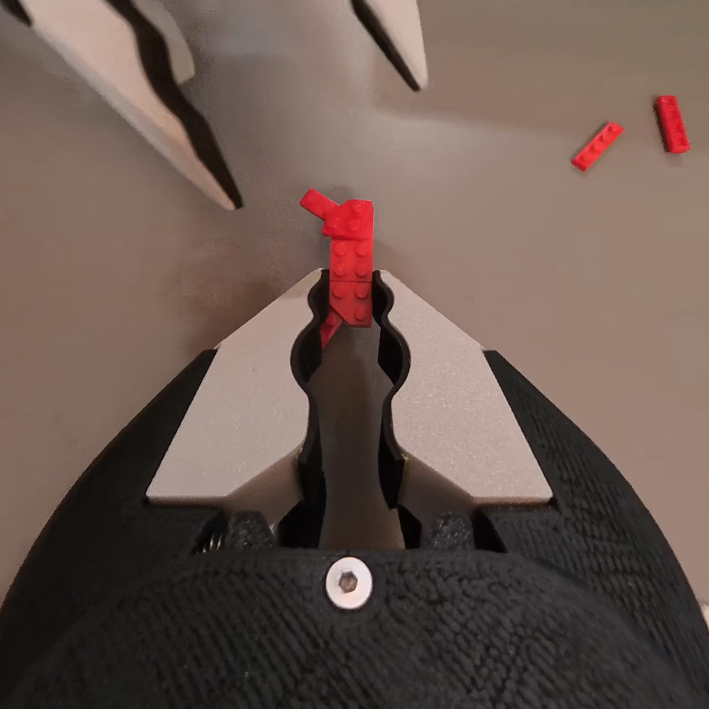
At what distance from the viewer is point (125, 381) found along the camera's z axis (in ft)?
0.536

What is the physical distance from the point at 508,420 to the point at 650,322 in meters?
0.142

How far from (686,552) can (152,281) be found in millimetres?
240

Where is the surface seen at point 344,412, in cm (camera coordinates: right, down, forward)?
(-0.4, 2.2, 16.5)

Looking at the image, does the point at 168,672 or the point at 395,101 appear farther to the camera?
the point at 395,101

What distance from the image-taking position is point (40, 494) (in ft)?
0.512

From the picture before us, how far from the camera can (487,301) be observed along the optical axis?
0.174m

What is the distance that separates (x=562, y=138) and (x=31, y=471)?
27.7 centimetres

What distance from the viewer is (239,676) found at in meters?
0.047

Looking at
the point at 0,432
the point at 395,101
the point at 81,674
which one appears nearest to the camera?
the point at 81,674

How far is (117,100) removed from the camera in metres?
0.101

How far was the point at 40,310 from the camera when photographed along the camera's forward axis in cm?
16.7

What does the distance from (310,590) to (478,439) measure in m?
0.039

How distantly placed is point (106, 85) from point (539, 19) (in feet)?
0.755

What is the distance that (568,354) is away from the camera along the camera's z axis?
0.563ft

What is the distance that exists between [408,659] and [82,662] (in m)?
0.036

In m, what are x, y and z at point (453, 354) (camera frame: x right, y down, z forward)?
(0.024, -0.001, 0.095)

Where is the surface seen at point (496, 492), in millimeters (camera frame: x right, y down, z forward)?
(23, 22, 68)

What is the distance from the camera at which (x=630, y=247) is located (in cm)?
18.0

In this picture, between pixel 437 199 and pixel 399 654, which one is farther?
pixel 437 199

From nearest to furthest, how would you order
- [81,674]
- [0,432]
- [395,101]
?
1. [81,674]
2. [0,432]
3. [395,101]

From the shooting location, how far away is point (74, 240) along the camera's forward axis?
0.171 m
